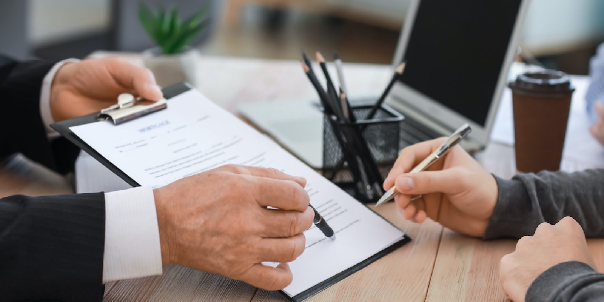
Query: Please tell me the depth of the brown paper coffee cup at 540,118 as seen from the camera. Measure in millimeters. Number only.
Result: 919
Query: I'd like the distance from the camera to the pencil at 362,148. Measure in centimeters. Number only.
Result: 86.0
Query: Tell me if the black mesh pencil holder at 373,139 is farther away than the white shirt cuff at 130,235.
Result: yes
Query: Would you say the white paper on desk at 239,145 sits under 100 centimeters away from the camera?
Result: yes
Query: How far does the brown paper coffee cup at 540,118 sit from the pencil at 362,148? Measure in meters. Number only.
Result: 0.201
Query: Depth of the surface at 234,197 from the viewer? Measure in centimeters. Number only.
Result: 70.1
